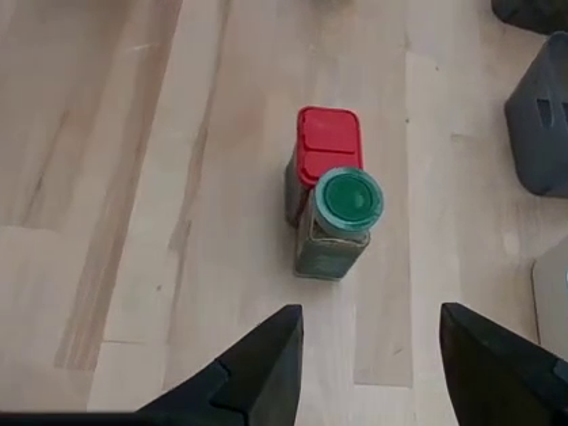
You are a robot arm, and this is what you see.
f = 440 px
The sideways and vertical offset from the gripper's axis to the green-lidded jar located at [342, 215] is 2 millimeters to the left and 21 millimeters down.
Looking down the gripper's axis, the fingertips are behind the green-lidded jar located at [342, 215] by 162 millimeters.
